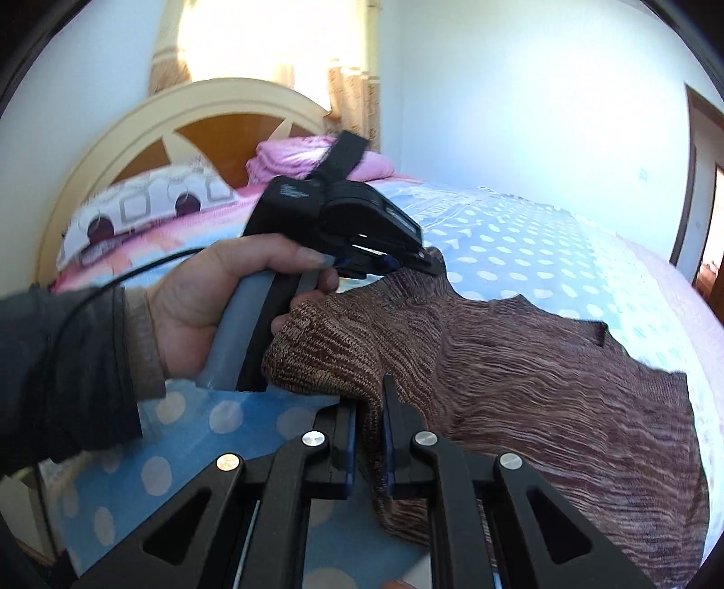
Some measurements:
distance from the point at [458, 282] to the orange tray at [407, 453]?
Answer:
not found
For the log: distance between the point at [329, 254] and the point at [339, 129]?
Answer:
1547 millimeters
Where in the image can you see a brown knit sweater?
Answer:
[521, 362]
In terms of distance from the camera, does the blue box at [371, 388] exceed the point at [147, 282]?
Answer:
no blue box in view
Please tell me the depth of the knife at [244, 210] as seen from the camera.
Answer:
no knife visible
